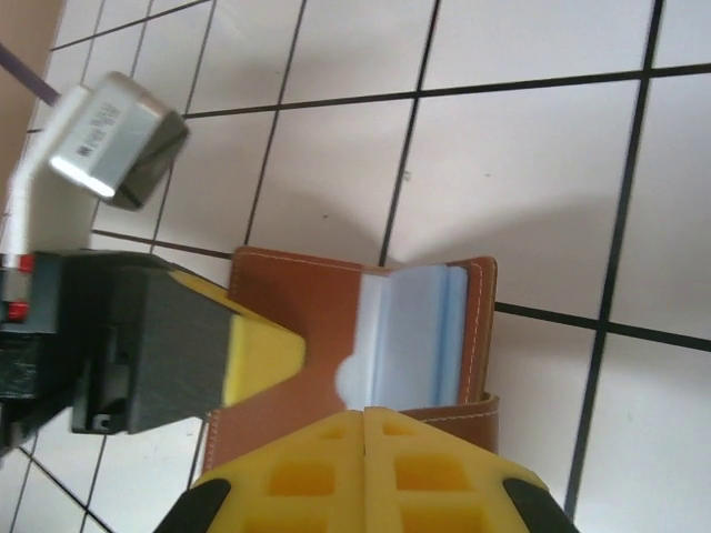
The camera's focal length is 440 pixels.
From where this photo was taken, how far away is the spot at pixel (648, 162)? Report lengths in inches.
Looks like 6.5 in.

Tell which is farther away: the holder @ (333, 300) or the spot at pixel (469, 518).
The more distant is the holder @ (333, 300).

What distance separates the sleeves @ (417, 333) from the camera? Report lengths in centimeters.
Close to 18.1 cm.

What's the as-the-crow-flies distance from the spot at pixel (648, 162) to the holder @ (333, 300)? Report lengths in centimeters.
roughly 13.4 cm

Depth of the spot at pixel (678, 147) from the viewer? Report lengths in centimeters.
I'd say 16.0 cm.

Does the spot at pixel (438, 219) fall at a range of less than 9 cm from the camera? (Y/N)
N

